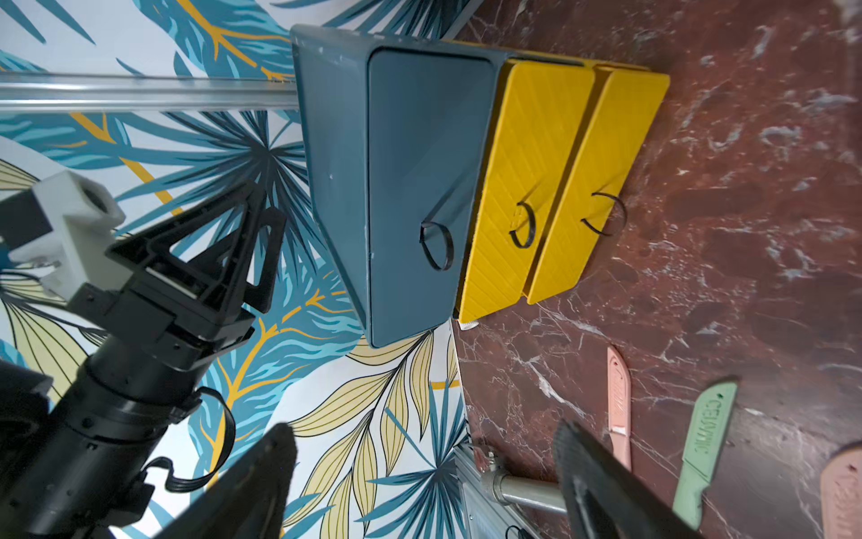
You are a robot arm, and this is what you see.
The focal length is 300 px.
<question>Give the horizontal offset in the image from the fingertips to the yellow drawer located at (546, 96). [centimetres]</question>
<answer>right 7.2</answer>
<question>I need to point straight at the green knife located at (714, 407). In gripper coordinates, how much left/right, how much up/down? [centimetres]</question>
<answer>right 22.0, down 10.6</answer>
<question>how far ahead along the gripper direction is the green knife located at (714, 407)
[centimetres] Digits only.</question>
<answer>10.0</answer>
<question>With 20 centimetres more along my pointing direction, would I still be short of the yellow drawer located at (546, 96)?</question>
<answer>No</answer>
